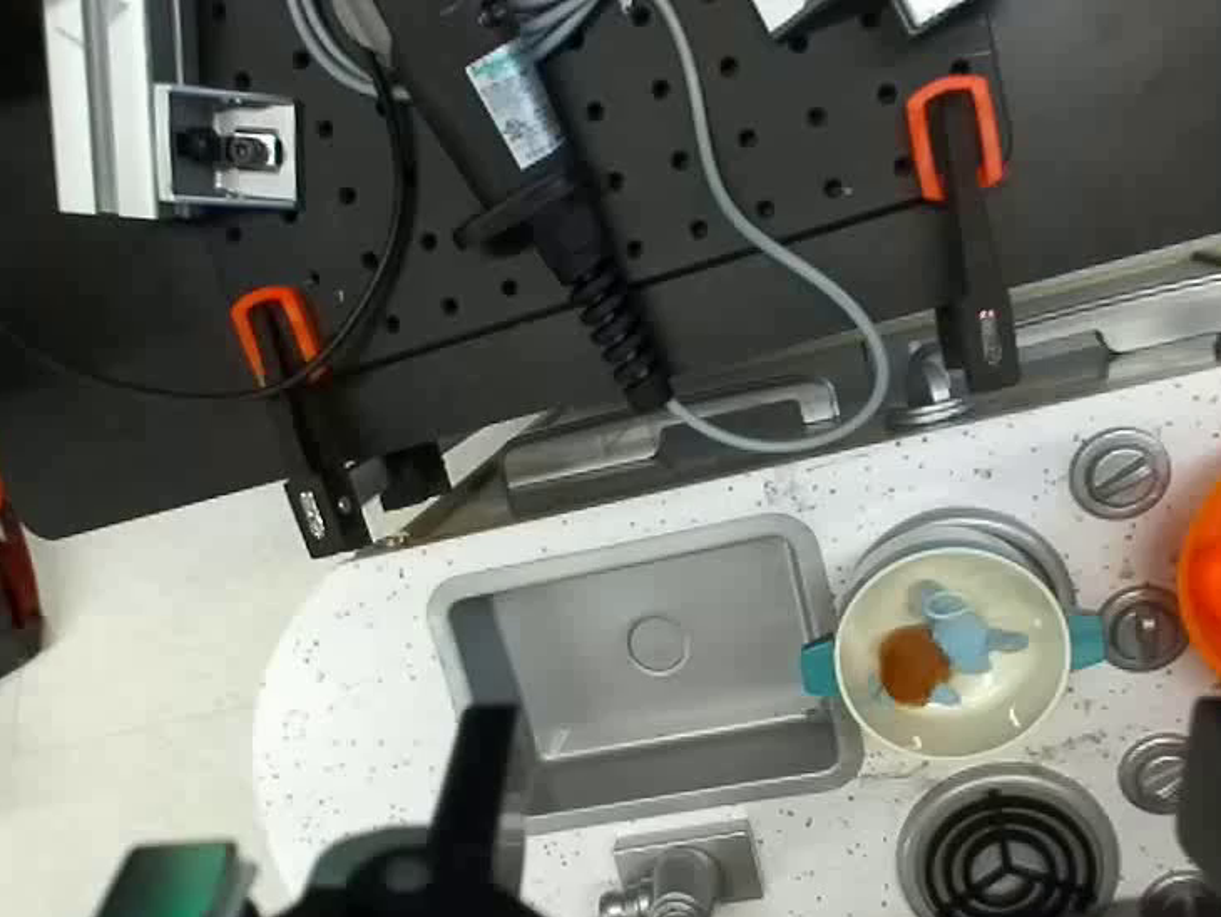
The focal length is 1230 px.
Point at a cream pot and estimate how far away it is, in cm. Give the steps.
Location: (1006, 703)
Endpoints: (856, 585), (1046, 717)
Size in pixels = √((1046 - 856)² + (717 - 585)²) = 231 px
Real size ≈ 12.6 cm
Depth = focal length · real size / size in pixels = 1230 · 12.6 / 231 = 67.1 cm
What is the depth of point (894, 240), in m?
0.48
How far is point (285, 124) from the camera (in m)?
0.49
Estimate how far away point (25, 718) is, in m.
1.66
